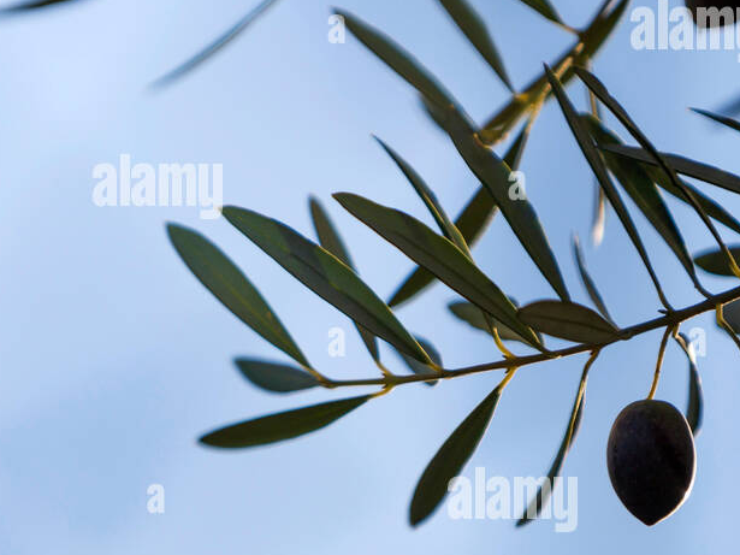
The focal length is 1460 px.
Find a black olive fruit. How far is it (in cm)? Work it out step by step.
Position in the image: (651, 459)
Opposite edges: (649, 400), (653, 523)
Size in the image = sqrt((653 - 649)^2 + (523 - 400)^2) = 123 px
Physical size ≈ 1.9 cm
Depth = focal length * physical size / size in the image = 1460 * 1.9 / 123 = 22.6 cm
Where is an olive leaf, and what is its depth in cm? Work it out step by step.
Position in the image: (453, 458)
Opposite edges: (408, 525), (507, 376)
Size in the image = sqrt((507 - 408)^2 + (525 - 376)^2) = 179 px
Physical size ≈ 3.0 cm
Depth = focal length * physical size / size in the image = 1460 * 3.0 / 179 = 24.5 cm
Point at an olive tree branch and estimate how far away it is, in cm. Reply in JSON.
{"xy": [658, 319], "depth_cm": 22.3}
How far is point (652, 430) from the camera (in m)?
0.22
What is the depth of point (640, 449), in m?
0.22
